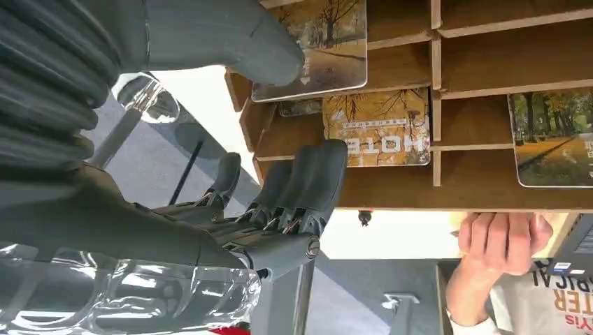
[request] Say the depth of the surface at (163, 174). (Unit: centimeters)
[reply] Maybe 187.5 centimeters.
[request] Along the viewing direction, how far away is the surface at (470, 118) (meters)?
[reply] Roughly 0.164 meters from the viewpoint.
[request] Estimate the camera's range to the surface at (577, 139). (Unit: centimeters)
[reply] I'd estimate 13.2 centimeters.
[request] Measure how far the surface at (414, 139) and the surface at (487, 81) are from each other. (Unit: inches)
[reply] About 1.7 inches, straight-line.
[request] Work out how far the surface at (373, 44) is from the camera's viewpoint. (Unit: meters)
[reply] Maybe 0.138 meters.
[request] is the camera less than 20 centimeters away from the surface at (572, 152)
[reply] Yes
